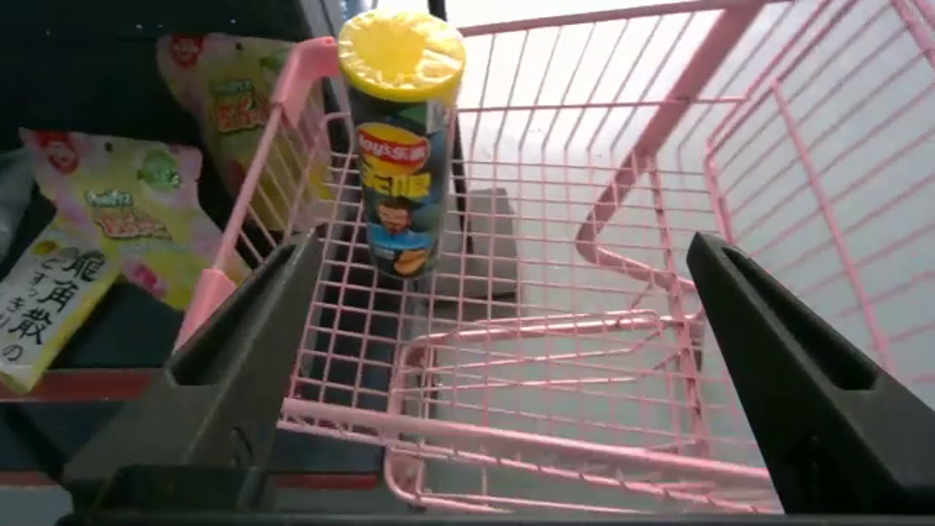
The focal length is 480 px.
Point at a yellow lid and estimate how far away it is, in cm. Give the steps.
Pixel: (401, 48)
Edges: (339, 56), (463, 56)
Apparent span = 463 - 339 = 124 px
True span: about 6.6 cm
Distance = focal length * true span / apparent span = 480 * 6.6 / 124 = 25.5 cm
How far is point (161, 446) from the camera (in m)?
0.065
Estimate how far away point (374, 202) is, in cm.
33.8
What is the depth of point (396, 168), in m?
0.300
